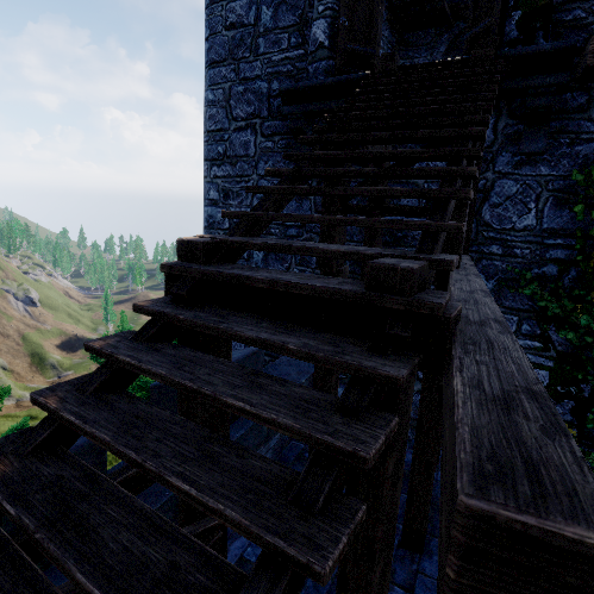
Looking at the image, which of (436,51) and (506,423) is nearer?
(506,423)

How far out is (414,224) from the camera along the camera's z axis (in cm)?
244

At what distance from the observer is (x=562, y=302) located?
230 inches

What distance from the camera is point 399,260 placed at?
2.11 meters

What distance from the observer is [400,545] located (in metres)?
5.10

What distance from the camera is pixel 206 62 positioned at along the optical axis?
28.5 feet

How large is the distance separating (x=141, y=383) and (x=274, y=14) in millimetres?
14878

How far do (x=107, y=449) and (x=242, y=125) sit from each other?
810cm

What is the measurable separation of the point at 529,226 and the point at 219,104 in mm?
6844

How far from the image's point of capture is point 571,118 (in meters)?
5.53

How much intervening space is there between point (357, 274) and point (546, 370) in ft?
11.4

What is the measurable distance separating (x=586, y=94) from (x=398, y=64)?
2.67 metres

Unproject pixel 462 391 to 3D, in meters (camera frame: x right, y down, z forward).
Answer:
(0.53, 0.30, 1.25)

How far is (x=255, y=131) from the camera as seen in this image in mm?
8244

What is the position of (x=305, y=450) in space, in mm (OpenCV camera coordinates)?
(133, 2772, 6971)

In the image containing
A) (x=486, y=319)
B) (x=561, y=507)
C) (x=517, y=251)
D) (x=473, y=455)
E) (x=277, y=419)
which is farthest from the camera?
(x=517, y=251)

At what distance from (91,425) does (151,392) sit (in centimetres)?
421

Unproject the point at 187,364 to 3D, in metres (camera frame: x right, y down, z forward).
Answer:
(-0.59, 0.36, 2.02)

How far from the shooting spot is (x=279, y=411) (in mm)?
1620

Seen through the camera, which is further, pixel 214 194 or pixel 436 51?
pixel 436 51

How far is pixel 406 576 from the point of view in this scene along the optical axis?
471 cm

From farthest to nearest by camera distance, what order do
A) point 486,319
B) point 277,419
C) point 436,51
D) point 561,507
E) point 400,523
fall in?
point 436,51, point 400,523, point 486,319, point 277,419, point 561,507

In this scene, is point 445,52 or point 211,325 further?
point 445,52
